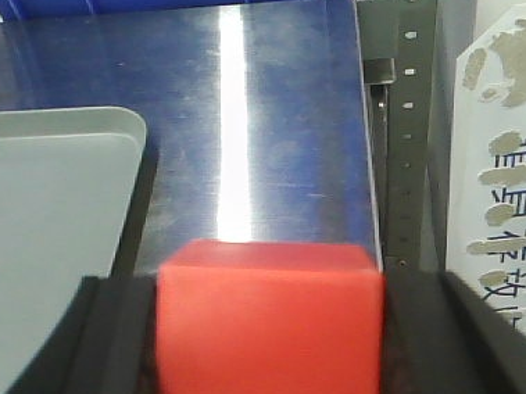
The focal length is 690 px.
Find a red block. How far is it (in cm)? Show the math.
Pixel: (268, 328)
Endpoints: (156, 364), (378, 370)
Size in pixels = √((378 - 156)² + (370 - 364)²) = 222 px
Actual size ≈ 3.2 cm
Depth = focal length × actual size / size in pixels = 690 × 3.2 / 222 = 9.9 cm
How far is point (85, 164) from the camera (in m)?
0.45
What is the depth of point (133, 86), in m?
0.51
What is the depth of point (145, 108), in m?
0.49
